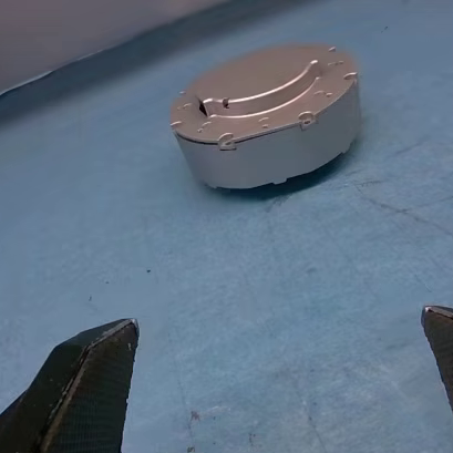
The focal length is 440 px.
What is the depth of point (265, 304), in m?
0.17
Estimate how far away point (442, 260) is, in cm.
16.6
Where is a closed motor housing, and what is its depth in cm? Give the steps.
Pixel: (267, 113)
Edge pixels: (181, 146), (358, 85)
Span in pixels = √((358 − 181)² + (146 − 85)²) = 187 px
Actual span ≈ 9.2 cm
Depth = focal length × actual span ÷ span in pixels = 440 × 9.2 ÷ 187 = 21.6 cm
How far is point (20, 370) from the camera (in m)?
0.18
